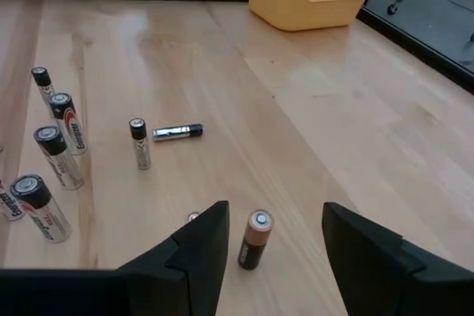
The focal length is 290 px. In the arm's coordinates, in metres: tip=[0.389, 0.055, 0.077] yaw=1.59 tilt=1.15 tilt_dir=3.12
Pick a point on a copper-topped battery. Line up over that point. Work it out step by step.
Copper-topped battery: at (253, 239)
Going straight down, the gripper lands at: (256, 296)
Offset right in the image ≈ -0.006 m
Offset up in the image ≈ 0.017 m
Image right, in the arm's axes = (cos(yaw), sin(yaw)) = (cos(1.59), sin(1.59)) = (-0.019, 1.000)
Image up, in the arm's axes = (-sin(yaw), cos(yaw)) = (-1.000, -0.019)
Move = offset right * image right + offset up * image up = -0.006 * (-0.019, 1.000) + 0.017 * (-1.000, -0.019) = (-0.017, -0.006) m
Goal = tip + move = (0.389, 0.055) + (-0.017, -0.006) = (0.372, 0.049) m
Length of the move = sqrt((-0.017)^2 + (-0.006)^2) = 0.018 m
Lined up before the move (within 0.02 m)? 0.018 < 0.02, so yes
